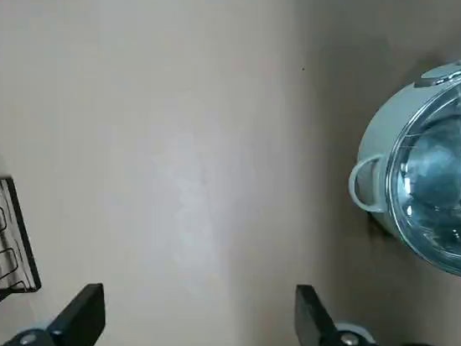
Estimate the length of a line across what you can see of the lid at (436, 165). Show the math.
Real span ≈ 19.0 cm
Endpoints: (436, 96), (436, 264)
Apparent span = 264 − 96 = 168 px
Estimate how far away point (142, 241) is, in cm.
58.3
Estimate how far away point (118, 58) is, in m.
0.517
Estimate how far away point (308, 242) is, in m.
0.539
